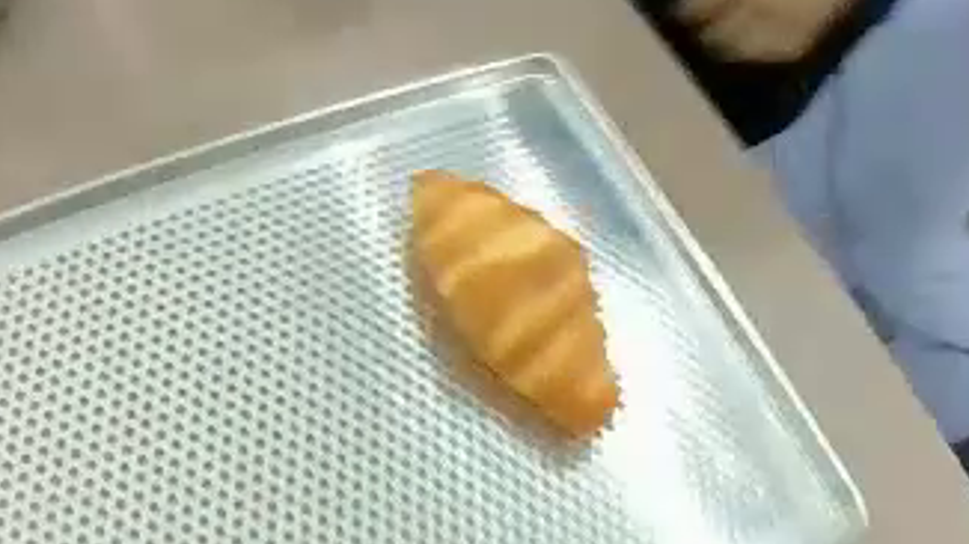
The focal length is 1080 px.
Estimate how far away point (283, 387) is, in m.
0.461
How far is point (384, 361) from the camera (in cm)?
48.1
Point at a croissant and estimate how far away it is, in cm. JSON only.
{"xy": [509, 280], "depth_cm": 46.3}
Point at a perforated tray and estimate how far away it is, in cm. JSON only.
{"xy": [179, 453], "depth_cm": 43.5}
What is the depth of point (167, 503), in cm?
42.5
